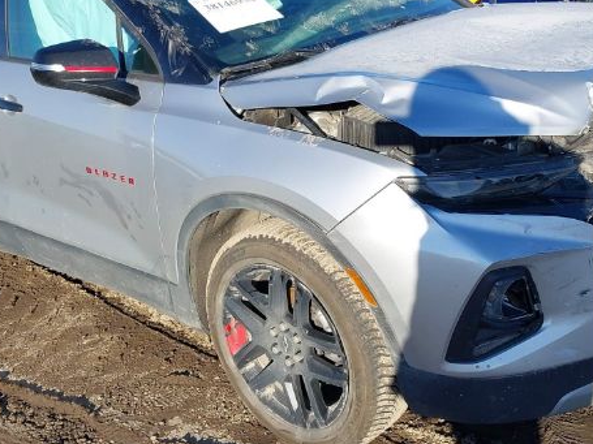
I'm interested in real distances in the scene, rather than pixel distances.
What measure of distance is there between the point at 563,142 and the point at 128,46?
1.66m

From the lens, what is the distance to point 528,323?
2361 mm

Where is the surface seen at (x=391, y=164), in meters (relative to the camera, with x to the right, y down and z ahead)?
(0.28, -0.17, 2.41)

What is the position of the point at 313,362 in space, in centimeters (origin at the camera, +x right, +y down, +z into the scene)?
(6, 47, 276)

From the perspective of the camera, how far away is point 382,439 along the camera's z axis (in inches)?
117

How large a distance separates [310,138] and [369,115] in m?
0.23

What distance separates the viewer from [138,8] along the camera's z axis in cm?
307

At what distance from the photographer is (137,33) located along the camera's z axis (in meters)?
3.04

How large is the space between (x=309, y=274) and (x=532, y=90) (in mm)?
876

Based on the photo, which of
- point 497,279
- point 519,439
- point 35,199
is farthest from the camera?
point 35,199

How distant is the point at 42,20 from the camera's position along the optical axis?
11.8 ft

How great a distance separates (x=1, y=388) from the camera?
3705mm

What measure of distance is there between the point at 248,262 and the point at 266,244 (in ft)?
0.42

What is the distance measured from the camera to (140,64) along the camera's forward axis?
308cm

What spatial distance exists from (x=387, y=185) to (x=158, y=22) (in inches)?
47.2

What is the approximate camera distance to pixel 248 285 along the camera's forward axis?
2.85 meters

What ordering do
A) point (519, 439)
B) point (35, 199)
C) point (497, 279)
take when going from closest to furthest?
point (497, 279), point (519, 439), point (35, 199)

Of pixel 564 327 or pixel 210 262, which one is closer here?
pixel 564 327

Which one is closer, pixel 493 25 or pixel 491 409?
pixel 491 409

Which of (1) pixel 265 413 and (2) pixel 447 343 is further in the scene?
(1) pixel 265 413

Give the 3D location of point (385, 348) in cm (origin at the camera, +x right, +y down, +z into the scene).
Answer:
(27, 39, 251)

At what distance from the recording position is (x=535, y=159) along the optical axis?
242cm

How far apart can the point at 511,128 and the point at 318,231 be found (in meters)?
0.65
